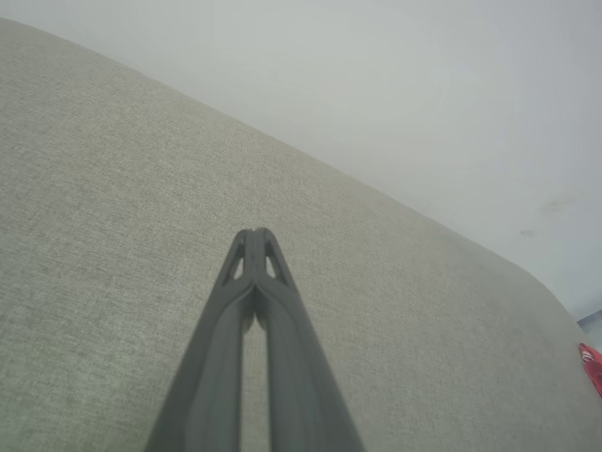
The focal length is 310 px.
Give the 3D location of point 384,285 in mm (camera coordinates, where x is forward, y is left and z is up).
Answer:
(316, -81, -59)

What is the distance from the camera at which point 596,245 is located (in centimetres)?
86.6

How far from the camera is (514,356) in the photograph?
36.1 cm

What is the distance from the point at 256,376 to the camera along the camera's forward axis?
18.8 centimetres

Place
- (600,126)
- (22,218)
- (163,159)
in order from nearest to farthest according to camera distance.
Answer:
(22,218) → (163,159) → (600,126)

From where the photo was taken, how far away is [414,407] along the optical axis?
0.794 feet

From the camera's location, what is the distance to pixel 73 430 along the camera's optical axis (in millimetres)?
126

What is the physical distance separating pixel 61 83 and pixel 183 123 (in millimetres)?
125

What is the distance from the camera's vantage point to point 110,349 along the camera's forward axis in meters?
0.152

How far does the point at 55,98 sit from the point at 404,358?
38.5cm

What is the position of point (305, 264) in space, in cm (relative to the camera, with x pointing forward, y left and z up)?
(27.4, -0.3, -3.4)

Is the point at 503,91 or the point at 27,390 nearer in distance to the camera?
the point at 27,390

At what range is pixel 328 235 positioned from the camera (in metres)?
0.324

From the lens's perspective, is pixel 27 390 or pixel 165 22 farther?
pixel 165 22

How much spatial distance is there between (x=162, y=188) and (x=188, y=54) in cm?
42.8

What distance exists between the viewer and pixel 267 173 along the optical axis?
350 mm

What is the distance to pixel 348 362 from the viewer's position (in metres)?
0.234

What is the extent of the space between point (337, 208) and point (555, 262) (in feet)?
2.806

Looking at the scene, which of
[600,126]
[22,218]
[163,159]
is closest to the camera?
[22,218]

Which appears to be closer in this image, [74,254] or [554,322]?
[74,254]

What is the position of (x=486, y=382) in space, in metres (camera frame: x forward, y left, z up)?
(0.304, -0.173, -0.146)

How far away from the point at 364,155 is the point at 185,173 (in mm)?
491

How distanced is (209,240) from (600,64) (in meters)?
0.778
